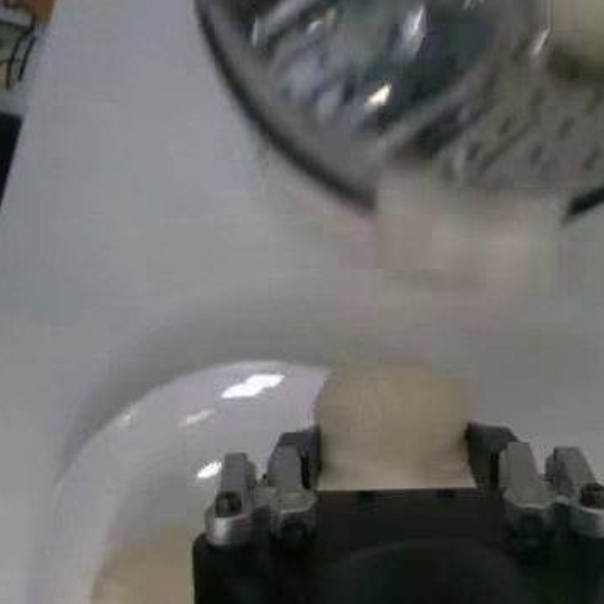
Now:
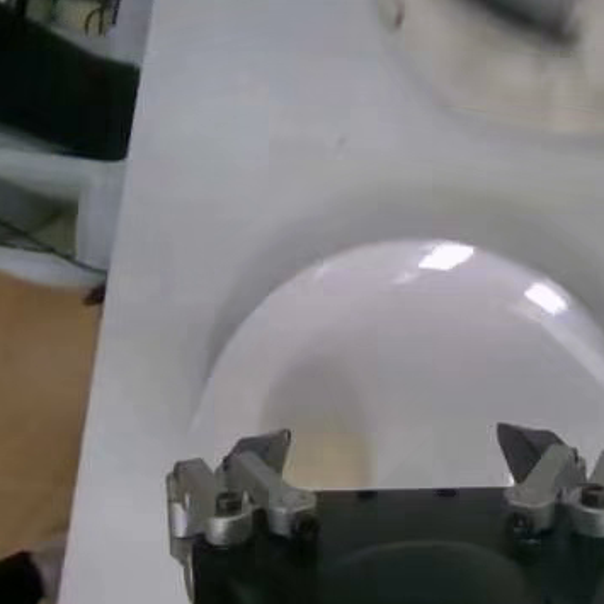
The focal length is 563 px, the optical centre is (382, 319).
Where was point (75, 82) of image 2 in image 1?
out of view
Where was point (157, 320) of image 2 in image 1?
[6, 426]
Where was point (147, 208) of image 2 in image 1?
[6, 310]
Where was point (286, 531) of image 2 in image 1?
on the gripper
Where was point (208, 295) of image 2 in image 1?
[64, 402]
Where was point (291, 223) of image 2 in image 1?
[156, 333]
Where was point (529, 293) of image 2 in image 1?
hidden
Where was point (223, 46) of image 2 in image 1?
[100, 155]
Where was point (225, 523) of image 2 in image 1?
on the gripper
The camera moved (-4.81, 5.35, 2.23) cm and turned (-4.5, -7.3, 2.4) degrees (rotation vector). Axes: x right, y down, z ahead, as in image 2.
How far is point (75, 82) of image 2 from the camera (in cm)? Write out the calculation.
Same point in image 1: out of view, so can't triangulate
Estimated depth ~ 86.4 cm
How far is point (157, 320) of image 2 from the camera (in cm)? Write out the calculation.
Same point in image 1: (6, 426)
Lens distortion: small
Without the rotation = (6, 426) rotated by (4.5, 7.3, -2.4) degrees = (109, 388)
Parallax in y = 388 - 320 = 68 px
Pixels from centre = 388 - 319 = 69 px
Depth = (focal length * move down - pixels from centre * move ahead) / parallax = (563 * 5.35 - 69 * 2.23) / 68 = (3012.05 - 153.87) / 68 = 2858.18 / 68 = 42.0 cm
